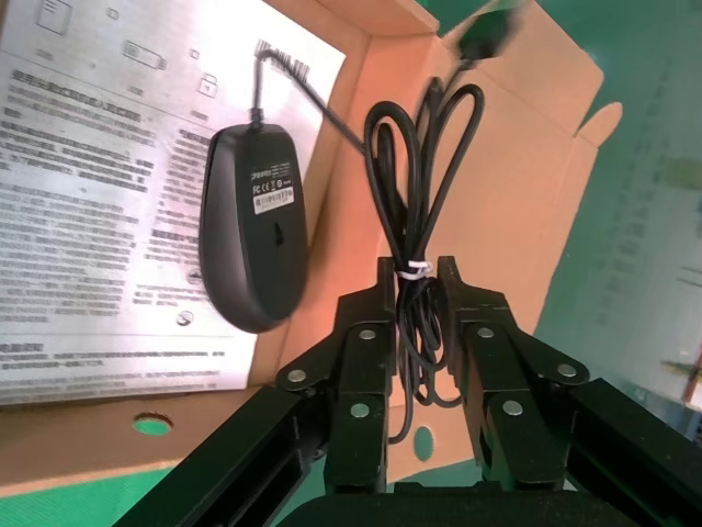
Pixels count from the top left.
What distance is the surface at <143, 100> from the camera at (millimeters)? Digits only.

213

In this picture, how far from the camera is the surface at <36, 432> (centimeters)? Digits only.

21.2

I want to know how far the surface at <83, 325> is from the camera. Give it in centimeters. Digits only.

22.5

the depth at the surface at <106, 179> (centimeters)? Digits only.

21.3

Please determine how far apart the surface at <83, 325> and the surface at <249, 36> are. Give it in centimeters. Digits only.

15.5

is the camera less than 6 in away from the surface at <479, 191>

nope

